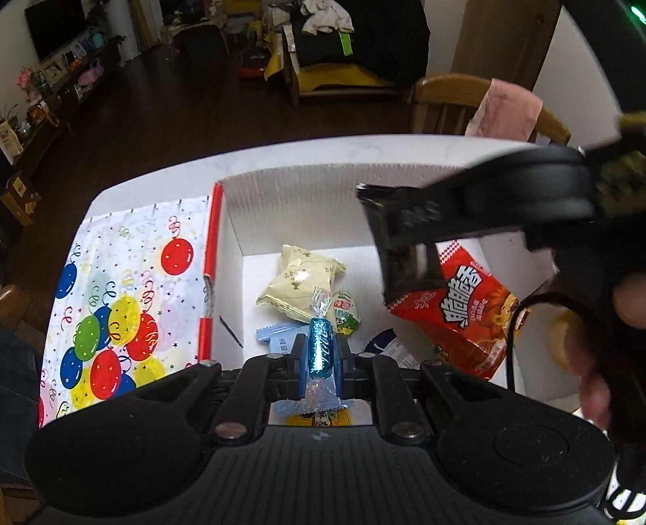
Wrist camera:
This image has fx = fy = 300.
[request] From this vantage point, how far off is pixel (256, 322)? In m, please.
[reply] It's 0.274 m away.
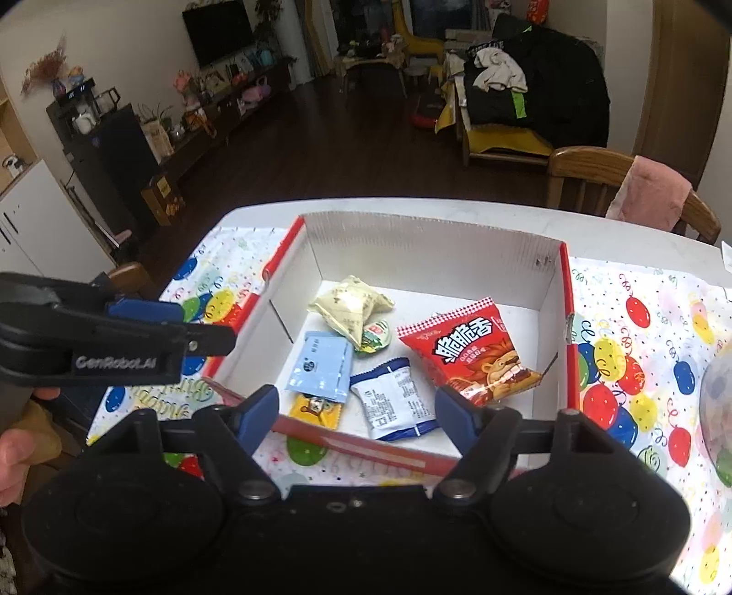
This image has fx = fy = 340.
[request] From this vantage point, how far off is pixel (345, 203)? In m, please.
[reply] It's 0.542 m away.
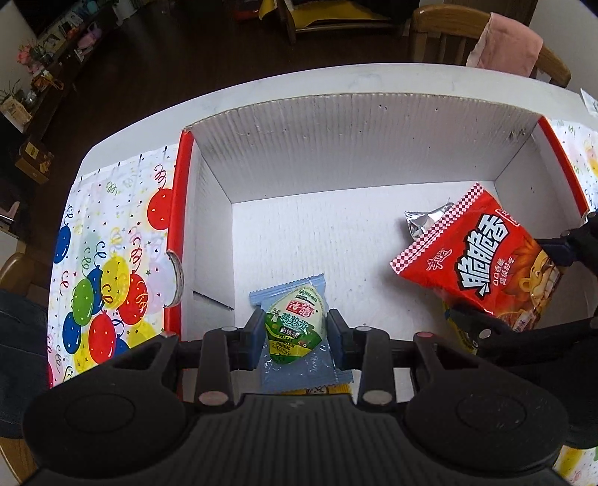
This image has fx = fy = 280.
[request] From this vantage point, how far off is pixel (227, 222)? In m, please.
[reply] It's 0.233 m away.
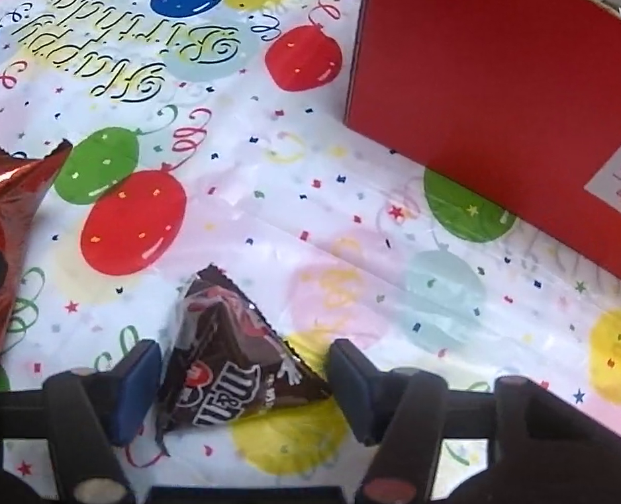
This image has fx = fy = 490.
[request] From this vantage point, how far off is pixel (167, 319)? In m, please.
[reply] It's 0.170 m away.
